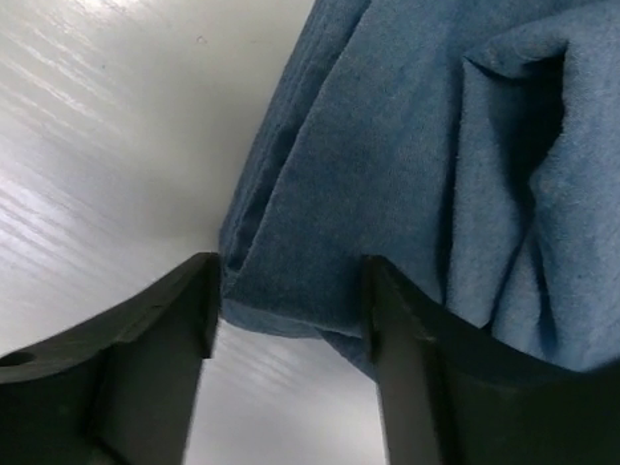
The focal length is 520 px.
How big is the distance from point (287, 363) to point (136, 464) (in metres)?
0.101

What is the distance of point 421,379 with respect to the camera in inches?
3.00

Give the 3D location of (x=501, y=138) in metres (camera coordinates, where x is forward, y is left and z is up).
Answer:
(0.145, -0.054, 0.026)

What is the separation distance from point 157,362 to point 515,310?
0.110 metres

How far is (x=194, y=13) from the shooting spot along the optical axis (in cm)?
13.7

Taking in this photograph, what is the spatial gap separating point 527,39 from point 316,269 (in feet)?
0.257

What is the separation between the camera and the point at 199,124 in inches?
5.85

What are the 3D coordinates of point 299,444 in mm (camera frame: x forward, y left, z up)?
(203, 4, -80)

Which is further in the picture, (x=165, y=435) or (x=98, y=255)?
(x=98, y=255)

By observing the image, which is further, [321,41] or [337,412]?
[337,412]

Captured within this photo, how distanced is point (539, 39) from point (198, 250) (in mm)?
110

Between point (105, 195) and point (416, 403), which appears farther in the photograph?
point (105, 195)

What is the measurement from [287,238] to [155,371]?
0.055 m

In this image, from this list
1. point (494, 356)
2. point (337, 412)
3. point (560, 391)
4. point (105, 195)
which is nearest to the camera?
point (560, 391)

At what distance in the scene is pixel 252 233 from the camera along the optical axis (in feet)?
0.477

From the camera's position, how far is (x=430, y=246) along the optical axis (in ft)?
0.520

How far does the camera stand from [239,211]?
153mm

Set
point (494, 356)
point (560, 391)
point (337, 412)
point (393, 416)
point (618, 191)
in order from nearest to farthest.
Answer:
point (560, 391)
point (494, 356)
point (393, 416)
point (618, 191)
point (337, 412)

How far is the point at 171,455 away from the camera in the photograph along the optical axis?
0.358ft

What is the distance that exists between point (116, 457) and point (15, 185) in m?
0.097

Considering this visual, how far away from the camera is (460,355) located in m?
0.079

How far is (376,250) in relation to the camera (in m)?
0.151

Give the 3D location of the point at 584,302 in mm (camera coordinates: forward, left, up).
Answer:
(147, -77, -19)
